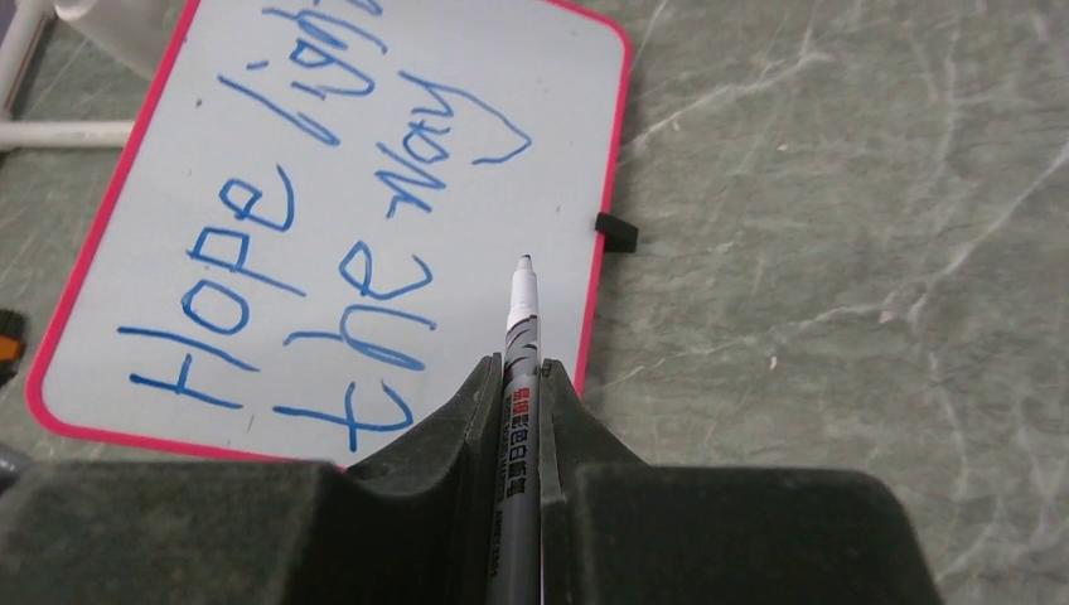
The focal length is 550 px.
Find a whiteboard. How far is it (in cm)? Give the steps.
Position in the image: (368, 151)
Edges: (109, 189), (599, 261)
Size in pixels = sqrt((599 - 109)^2 + (261 - 189)^2) = 495 px
Real size: about 28.1 cm
Distance = focal length * real size / size in pixels = 550 * 28.1 / 495 = 31.2 cm
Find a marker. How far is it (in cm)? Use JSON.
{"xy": [509, 582], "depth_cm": 8.8}
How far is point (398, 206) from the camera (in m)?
0.332
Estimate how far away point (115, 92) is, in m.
0.582
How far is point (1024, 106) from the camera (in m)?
0.353
